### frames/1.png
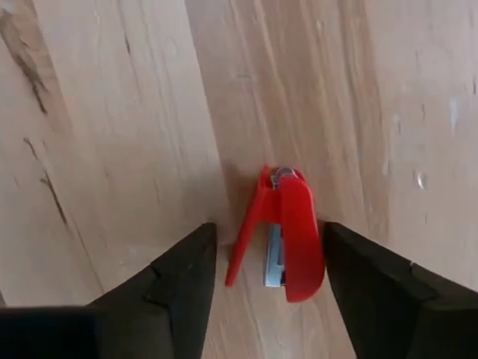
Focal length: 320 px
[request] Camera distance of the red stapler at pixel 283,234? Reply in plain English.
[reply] About 9.8 cm.
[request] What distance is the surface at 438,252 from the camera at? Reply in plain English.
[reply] Approximately 11.5 cm.
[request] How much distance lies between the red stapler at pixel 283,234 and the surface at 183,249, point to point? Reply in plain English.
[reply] Somewhere around 3.2 cm.
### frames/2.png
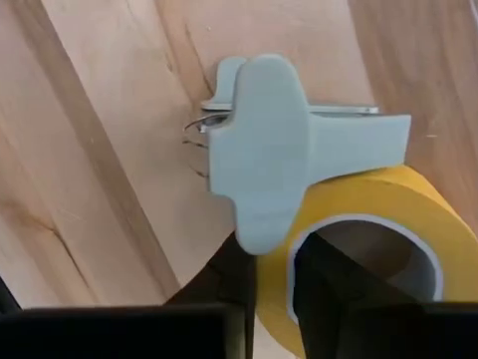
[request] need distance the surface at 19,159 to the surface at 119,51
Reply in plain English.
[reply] ~6.8 cm
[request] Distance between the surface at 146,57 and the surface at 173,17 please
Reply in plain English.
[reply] I get 1.6 cm.
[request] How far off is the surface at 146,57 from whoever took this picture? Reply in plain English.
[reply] Estimated at 10.5 cm.
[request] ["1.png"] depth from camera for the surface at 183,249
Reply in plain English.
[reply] It's about 8.3 cm away.
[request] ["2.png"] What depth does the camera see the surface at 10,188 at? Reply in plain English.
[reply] Around 14.2 cm.
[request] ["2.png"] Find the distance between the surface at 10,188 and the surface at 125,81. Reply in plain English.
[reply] About 8.0 cm.
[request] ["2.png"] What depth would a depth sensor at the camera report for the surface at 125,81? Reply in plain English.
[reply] Somewhere near 11.0 cm.
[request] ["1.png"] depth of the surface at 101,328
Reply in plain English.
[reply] The depth is 3.5 cm.
